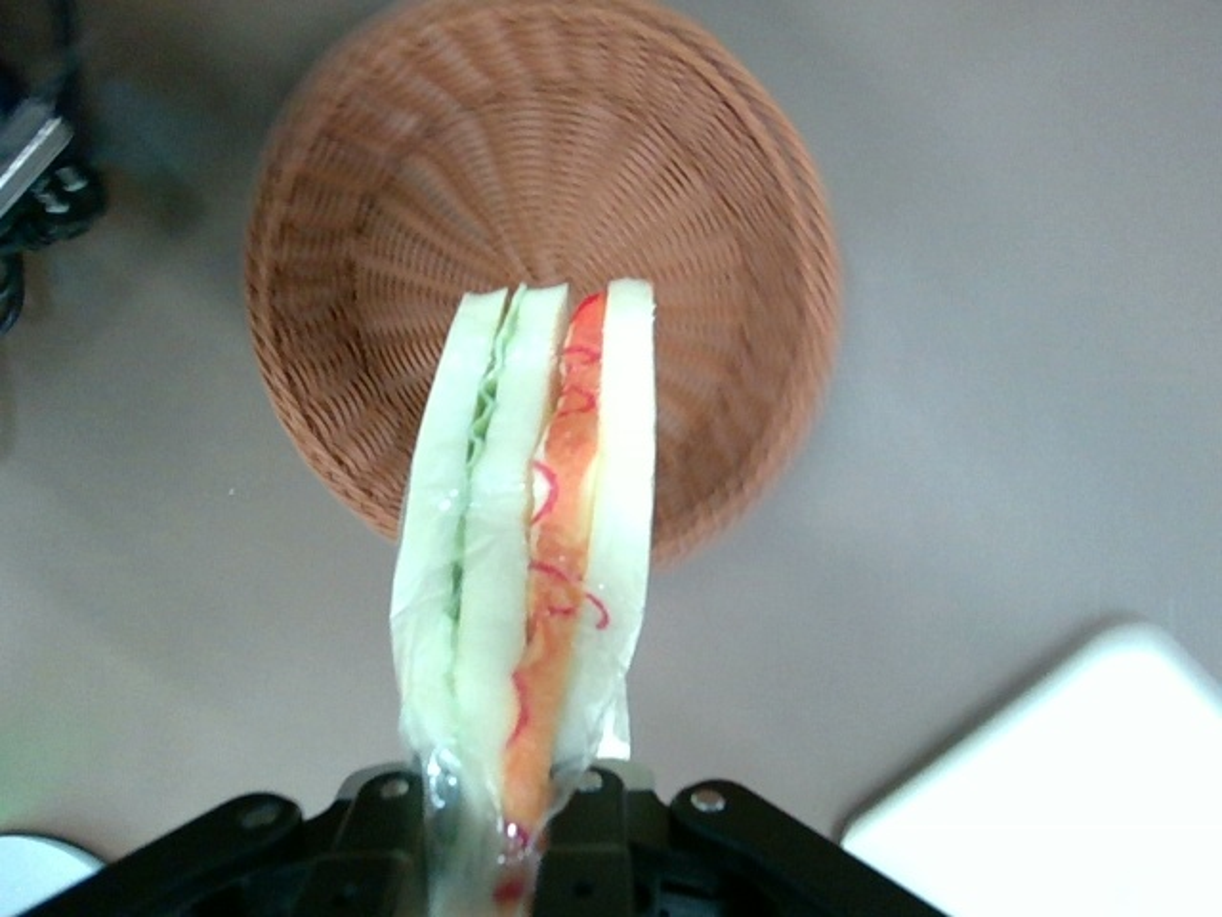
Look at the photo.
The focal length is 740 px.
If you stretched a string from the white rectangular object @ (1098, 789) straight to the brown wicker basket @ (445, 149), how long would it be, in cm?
58.8 cm
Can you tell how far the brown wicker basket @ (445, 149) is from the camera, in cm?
38.4 cm
